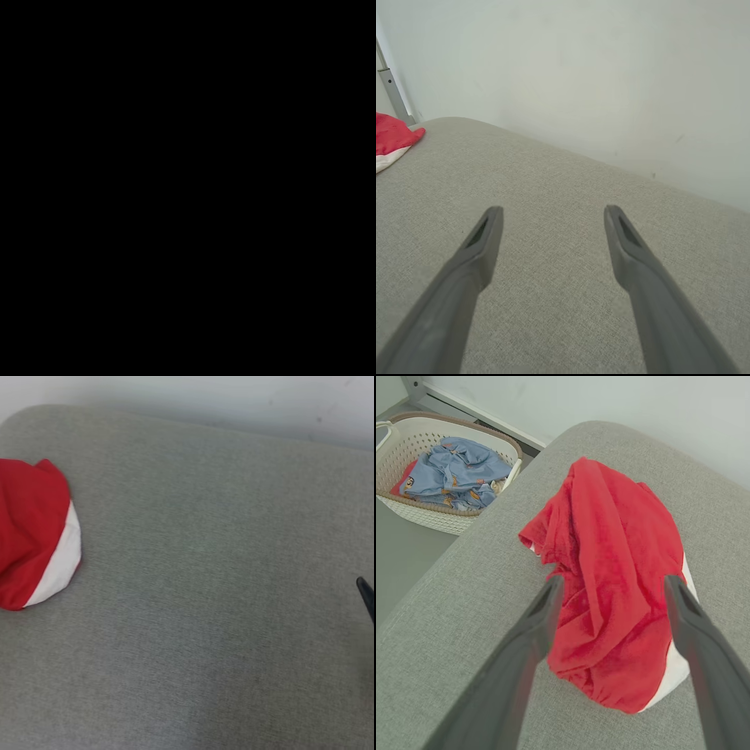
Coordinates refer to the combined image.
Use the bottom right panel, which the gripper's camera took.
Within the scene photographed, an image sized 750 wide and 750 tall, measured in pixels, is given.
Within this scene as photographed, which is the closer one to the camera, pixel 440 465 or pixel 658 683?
pixel 658 683

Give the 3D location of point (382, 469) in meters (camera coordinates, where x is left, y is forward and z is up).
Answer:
(0.377, 0.587, 0.197)

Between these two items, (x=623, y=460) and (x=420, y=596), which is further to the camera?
(x=623, y=460)

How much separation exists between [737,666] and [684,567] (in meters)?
0.203

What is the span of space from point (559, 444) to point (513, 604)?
0.233 metres

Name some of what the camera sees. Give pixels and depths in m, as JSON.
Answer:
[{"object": "garment", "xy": [612, 583], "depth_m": 0.192}, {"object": "white perforated basket", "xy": [433, 519], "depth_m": 0.554}]

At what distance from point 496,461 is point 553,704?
21.44 inches

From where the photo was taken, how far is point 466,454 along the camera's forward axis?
1.996 feet

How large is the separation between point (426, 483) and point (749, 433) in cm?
63.4

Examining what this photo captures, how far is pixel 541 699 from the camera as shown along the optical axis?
0.214 m

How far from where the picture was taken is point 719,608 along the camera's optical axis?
234 millimetres

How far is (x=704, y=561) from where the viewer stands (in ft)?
0.840

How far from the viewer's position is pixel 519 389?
1.925ft

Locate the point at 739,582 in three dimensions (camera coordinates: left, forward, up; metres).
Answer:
(-0.190, 0.246, -0.022)

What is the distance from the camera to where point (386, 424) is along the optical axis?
0.583 meters

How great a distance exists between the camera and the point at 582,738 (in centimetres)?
20.3

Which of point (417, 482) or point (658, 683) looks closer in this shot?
point (658, 683)

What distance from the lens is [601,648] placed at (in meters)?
0.181
